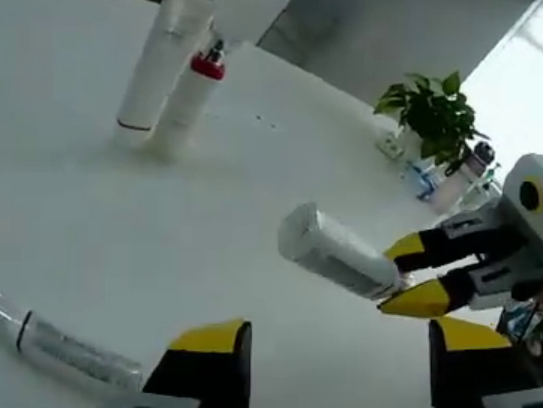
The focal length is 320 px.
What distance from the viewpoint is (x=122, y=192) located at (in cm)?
29.4

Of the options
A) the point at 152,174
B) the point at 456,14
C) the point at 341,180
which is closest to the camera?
the point at 152,174

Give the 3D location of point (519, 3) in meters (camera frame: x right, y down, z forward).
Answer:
(1.967, -1.660, 1.610)

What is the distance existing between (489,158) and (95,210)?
3.140ft

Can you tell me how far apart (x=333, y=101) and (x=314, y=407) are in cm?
107.7

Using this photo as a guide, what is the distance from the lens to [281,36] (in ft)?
10.749

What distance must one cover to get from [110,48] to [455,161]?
979 mm

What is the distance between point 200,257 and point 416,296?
0.197 metres

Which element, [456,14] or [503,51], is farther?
[456,14]

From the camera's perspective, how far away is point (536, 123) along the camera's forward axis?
65.82 inches

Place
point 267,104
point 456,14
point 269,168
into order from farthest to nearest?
point 456,14 → point 267,104 → point 269,168

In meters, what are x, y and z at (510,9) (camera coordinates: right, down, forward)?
(1.893, -1.604, 1.676)

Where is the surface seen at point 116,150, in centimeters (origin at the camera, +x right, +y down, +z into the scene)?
(-17.9, -5.5, 32.6)

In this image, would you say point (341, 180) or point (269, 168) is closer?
point (269, 168)

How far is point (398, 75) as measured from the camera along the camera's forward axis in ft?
7.919

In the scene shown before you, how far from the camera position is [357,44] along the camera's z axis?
2.661 meters

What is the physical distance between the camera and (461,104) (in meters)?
0.899

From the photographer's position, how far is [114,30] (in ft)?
1.698

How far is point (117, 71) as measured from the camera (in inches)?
16.99

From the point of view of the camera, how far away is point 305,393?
0.244 m

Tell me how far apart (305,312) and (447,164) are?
874mm

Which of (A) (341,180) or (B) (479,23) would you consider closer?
(A) (341,180)

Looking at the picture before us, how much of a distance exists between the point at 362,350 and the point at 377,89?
2648 mm
